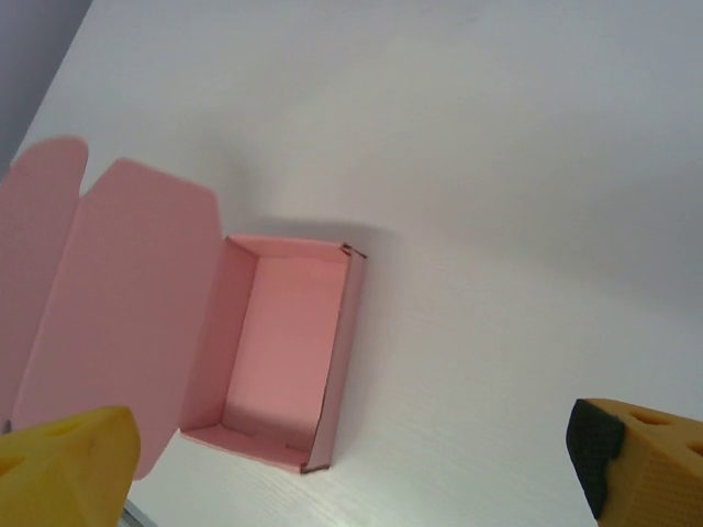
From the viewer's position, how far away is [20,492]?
6.3 cm

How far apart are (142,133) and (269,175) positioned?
0.639ft

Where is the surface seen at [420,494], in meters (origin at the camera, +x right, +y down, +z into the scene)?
(0.041, 0.142, 0.260)

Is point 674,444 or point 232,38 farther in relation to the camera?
point 232,38

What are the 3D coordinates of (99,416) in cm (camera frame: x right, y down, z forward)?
(-5.0, 3.0, 8.4)

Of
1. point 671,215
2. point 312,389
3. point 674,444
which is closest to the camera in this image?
point 674,444

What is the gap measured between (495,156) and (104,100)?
1.549 ft

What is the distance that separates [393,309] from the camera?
11.73 inches

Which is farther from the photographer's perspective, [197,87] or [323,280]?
[197,87]

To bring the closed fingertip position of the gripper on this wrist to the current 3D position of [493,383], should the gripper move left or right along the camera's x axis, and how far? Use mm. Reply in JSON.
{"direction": "right", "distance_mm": 84}

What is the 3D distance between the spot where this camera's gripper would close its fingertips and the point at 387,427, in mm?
200

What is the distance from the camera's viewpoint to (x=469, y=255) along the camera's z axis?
11.26 inches

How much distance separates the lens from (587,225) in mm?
261

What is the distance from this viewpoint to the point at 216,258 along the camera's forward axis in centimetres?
33.0

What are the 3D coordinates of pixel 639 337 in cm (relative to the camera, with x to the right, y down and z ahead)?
(15.8, 4.1, 23.5)

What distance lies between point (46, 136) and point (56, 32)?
162 mm

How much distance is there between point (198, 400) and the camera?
31.7 cm

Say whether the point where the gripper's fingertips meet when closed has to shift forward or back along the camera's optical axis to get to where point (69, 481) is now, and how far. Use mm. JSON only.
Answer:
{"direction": "back", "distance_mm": 21}

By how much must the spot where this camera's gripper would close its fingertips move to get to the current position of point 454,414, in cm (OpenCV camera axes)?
(6.1, 5.8, 17.1)

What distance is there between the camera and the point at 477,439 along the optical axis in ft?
0.838

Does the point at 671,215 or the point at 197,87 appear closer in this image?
the point at 671,215

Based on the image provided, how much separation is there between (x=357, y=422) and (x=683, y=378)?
0.619ft

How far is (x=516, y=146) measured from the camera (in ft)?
0.957

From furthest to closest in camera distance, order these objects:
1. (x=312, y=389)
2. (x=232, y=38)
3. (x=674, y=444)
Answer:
(x=232, y=38), (x=312, y=389), (x=674, y=444)

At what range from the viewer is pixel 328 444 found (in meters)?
0.285

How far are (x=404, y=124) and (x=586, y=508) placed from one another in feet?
0.899

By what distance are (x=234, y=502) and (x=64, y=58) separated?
613 mm
